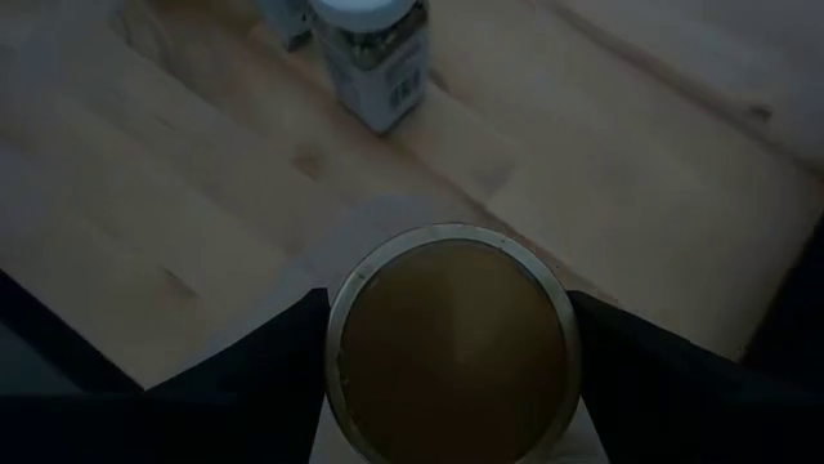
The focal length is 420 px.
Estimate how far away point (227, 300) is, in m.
0.237
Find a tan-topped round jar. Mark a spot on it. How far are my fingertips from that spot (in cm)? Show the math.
Where the fingertips would meet: at (455, 305), depth ≈ 10.9 cm
Tan-topped round jar: at (448, 342), depth ≈ 9.2 cm
Forward = object depth - fingertip depth = 9.2 - 10.9 = -1.7 cm
Right of the fingertips ≈ -0.3 cm
Down from the fingertips ≈ 0.5 cm
Distance = √(forward² + right² + down²) = √((-1.7)² + (-0.3)² + 0.5²) = 1.8 cm
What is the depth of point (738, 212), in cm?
24.5
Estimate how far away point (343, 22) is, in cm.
15.6
